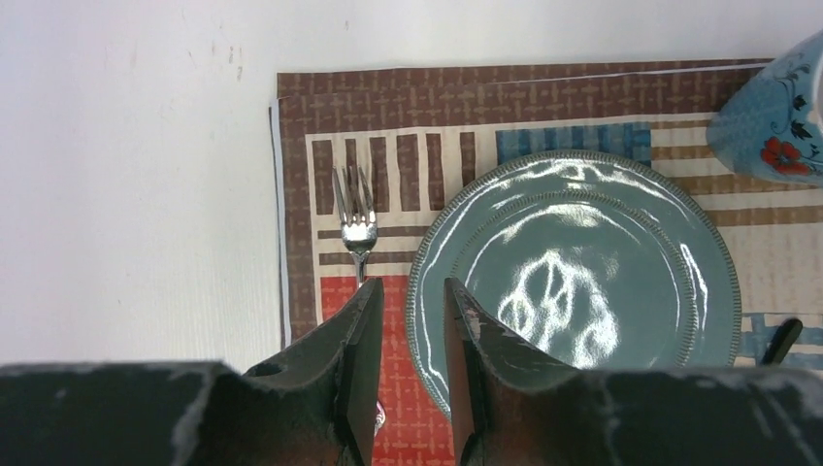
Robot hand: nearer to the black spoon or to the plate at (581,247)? The plate.
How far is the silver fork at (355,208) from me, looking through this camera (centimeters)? 31 cm.
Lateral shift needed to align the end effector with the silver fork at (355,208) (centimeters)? Left: 4 cm.
